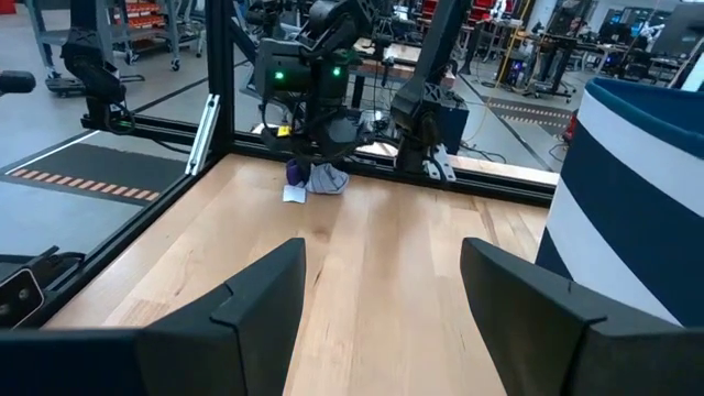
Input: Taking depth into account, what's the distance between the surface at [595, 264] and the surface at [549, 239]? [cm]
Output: About 9.3 centimetres.
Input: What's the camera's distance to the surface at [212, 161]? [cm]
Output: About 63.9 centimetres.
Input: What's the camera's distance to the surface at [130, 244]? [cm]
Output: About 43.7 centimetres.
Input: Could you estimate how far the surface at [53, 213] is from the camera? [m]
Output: About 1.704 metres.
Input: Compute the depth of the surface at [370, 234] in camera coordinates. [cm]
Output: About 51.7 centimetres.
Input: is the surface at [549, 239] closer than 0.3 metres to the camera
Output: No.
